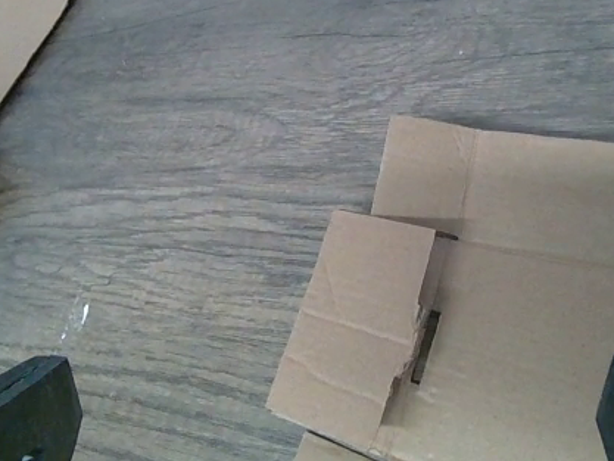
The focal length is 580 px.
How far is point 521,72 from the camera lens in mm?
262

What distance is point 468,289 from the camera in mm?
236

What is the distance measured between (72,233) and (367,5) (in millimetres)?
229

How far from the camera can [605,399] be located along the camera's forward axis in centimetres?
10.1

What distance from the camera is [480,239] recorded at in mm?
241

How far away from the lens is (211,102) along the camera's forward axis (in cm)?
35.4

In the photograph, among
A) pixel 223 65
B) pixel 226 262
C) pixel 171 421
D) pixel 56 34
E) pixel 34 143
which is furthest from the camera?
pixel 56 34

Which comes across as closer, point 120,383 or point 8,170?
point 120,383

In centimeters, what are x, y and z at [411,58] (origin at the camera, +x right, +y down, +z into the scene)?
(5.5, -9.1, 29.5)

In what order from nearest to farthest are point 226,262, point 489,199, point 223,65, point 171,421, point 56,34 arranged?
point 489,199, point 171,421, point 226,262, point 223,65, point 56,34

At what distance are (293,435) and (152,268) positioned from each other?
0.416 ft

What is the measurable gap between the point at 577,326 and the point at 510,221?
0.163 ft

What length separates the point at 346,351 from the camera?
0.230 meters

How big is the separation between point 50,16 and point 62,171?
17.3 centimetres

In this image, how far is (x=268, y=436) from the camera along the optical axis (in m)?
0.254

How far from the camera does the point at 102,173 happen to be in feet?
1.234

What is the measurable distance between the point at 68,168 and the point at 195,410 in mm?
205

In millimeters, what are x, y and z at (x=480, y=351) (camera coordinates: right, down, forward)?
(68, 47, 225)

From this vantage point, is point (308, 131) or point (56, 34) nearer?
point (308, 131)

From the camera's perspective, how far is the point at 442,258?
24.7 cm

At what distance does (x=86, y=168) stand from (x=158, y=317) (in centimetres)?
13.7

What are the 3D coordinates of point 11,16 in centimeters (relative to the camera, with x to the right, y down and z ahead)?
(-26.8, -19.3, 51.2)

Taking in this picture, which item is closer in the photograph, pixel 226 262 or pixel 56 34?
pixel 226 262
